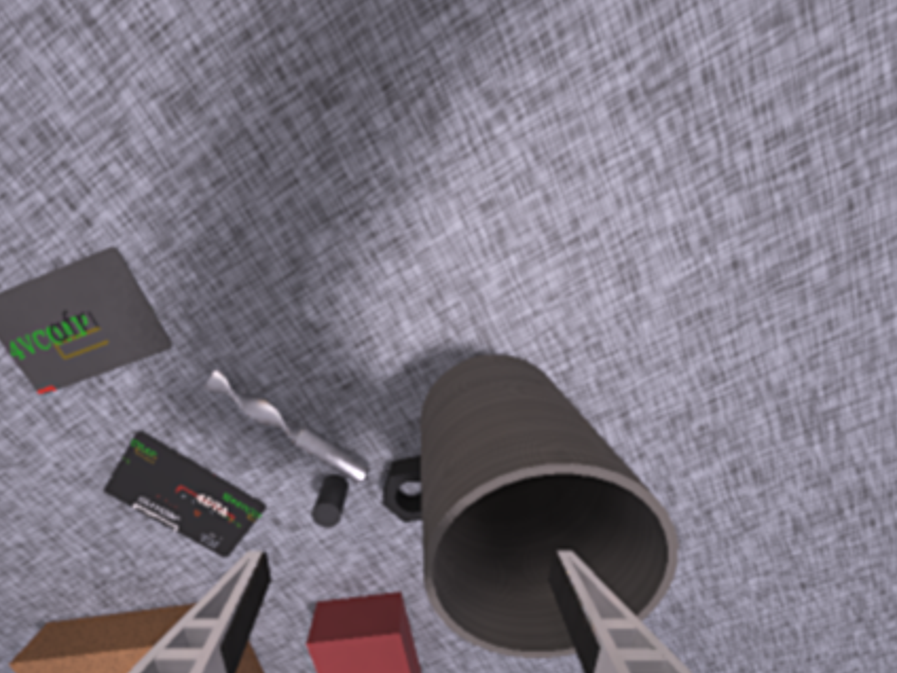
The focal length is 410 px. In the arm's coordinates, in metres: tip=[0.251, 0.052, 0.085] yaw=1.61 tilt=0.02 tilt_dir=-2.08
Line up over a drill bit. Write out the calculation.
Drill bit: pixel (297, 430)
Where the gripper would land: (413, 410)
Error right in the picture ≈ -0.063 m
Error up in the picture ≈ -0.009 m
Picture right, in the arm's axes = (cos(yaw), sin(yaw)) = (cos(1.61), sin(1.61)) = (-0.039, 0.999)
Picture up, in the arm's axes = (-sin(yaw), cos(yaw)) = (-0.999, -0.039)
Move = error right · picture right + error up · picture up = -0.063 · (-0.039, 0.999) + (-0.009) · (-0.999, -0.039) = (0.011, -0.063) m
New position = tip + move = (0.251, 0.052) + (0.011, -0.063) = (0.262, -0.011) m
Distance to move = √(0.011² + (-0.063)²) = 0.064 m
Lined up before moving (within 0.02 m)? 0.064 ≥ 0.02, so no
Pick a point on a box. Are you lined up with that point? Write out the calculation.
Box: pixel (113, 644)
Where the gripper would land: (413, 410)
Error right in the picture ≈ -0.193 m
Error up in the picture ≈ -0.154 m
Picture right, in the arm's axes = (cos(yaw), sin(yaw)) = (cos(1.61), sin(1.61)) = (-0.039, 0.999)
Picture up, in the arm's axes = (-sin(yaw), cos(yaw)) = (-0.999, -0.039)
Move = error right · picture right + error up · picture up = -0.193 · (-0.039, 0.999) + (-0.154) · (-0.999, -0.039) = (0.161, -0.187) m
New position = tip + move = (0.251, 0.052) + (0.161, -0.187) = (0.412, -0.135) m
Distance to move = √(0.161² + (-0.187)²) = 0.247 m
Lined up (within 0.02 m)? 0.247 ≥ 0.02, so no
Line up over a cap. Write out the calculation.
Cap: pixel (331, 500)
Where the gripper would land: (413, 410)
Error right in the picture ≈ -0.044 m
Error up in the picture ≈ -0.041 m
Picture right, in the arm's axes = (cos(yaw), sin(yaw)) = (cos(1.61), sin(1.61)) = (-0.039, 0.999)
Picture up, in the arm's axes = (-sin(yaw), cos(yaw)) = (-0.999, -0.039)
Move = error right · picture right + error up · picture up = -0.044 · (-0.039, 0.999) + (-0.041) · (-0.999, -0.039) = (0.043, -0.042) m
New position = tip + move = (0.251, 0.052) + (0.043, -0.042) = (0.294, 0.010) m
Distance to move = √(0.043² + (-0.042)²) = 0.060 m
Lined up before moving (within 0.02 m)? 0.060 ≥ 0.02, so no
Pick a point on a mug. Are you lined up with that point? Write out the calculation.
Mug: pixel (527, 515)
Where the gripper would land: (413, 410)
Error right in the picture ≈ 0.057 m
Error up in the picture ≈ -0.040 m
Picture right, in the arm's axes = (cos(yaw), sin(yaw)) = (cos(1.61), sin(1.61)) = (-0.039, 0.999)
Picture up, in the arm's axes = (-sin(yaw), cos(yaw)) = (-0.999, -0.039)
Move = error right · picture right + error up · picture up = 0.057 · (-0.039, 0.999) + (-0.040) · (-0.999, -0.039) = (0.038, 0.059) m
New position = tip + move = (0.251, 0.052) + (0.038, 0.059) = (0.289, 0.111) m
Distance to move = √(0.038² + 0.059²) = 0.070 m
Lined up (within 0.02 m)? 0.070 ≥ 0.02, so no
